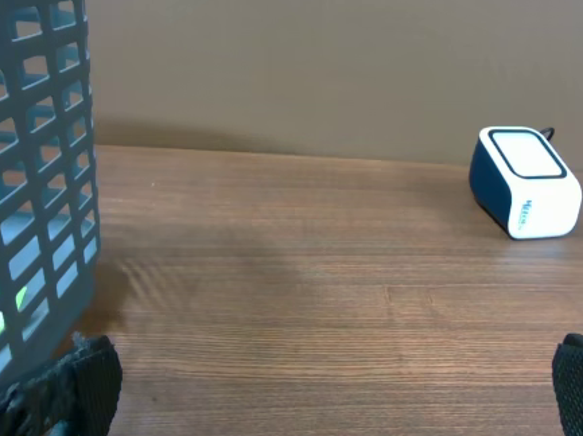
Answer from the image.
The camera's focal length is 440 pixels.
Going sideways, which direction moves the gripper away from the white barcode scanner: right or left? Left.
Which way, left or right, should the white barcode scanner be dragged across the image to reach the basket at <2, 158>? Left.
would the white barcode scanner travel farther from the camera or closer to it on its way to the basket at <2, 158>? Closer.
